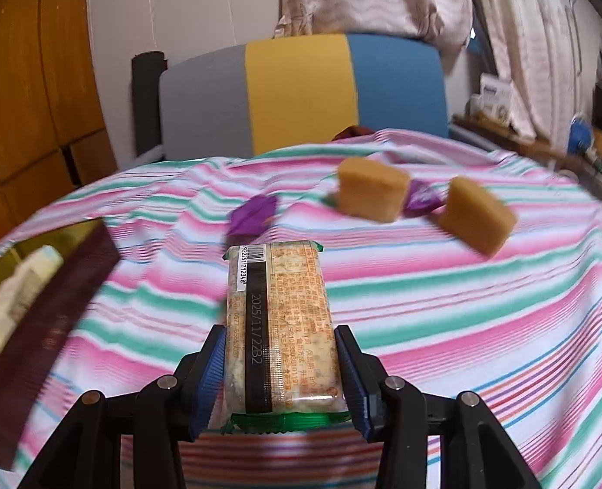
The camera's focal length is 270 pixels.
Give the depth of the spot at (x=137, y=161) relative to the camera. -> Measured from the camera, the spot at (x=137, y=161) is 78.0 centimeters away.
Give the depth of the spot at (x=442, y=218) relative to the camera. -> Measured from the camera, the spot at (x=442, y=218) is 25.2 centimeters away.
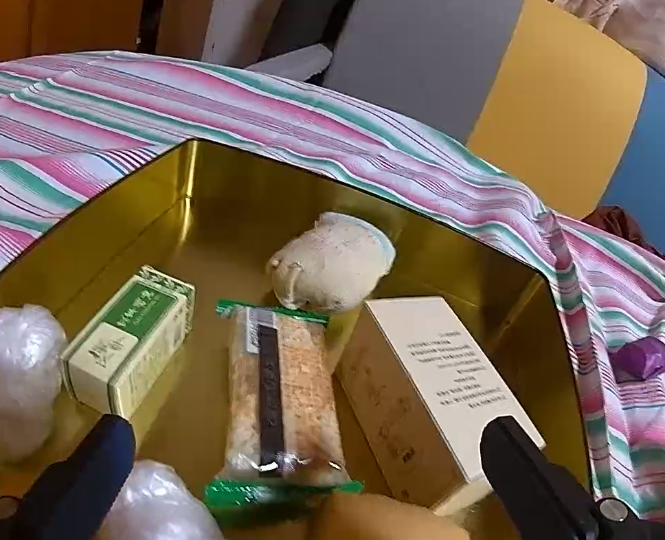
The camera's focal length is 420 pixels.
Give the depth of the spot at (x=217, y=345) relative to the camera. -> Measured from the camera, the spot at (x=217, y=345) is 21.1 centimeters away.
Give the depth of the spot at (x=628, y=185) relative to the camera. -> Measured from the camera, the spot at (x=628, y=185) is 86.4 centimeters away.
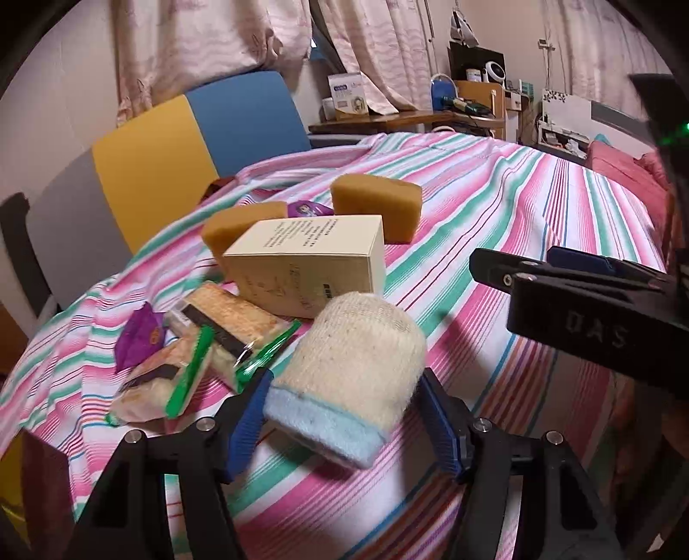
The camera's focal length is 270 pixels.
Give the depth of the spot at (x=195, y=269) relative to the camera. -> Measured from the camera, the spot at (x=195, y=269) is 22.5 centimeters away.
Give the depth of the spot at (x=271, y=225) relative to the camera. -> Measured from the camera, the spot at (x=271, y=225) is 17.5 centimeters away.
